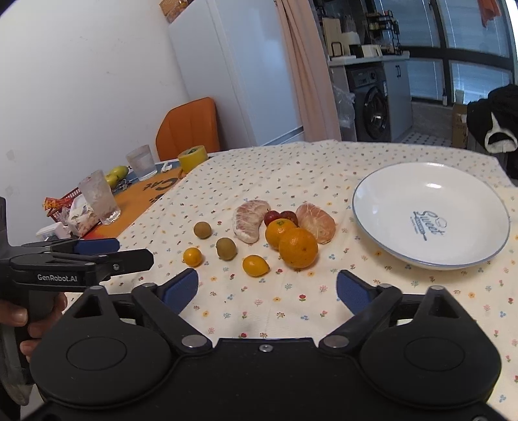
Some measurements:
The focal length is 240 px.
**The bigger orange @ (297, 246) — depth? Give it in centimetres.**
24.4

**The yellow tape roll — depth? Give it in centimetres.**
60.4

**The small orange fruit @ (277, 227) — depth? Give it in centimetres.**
28.2

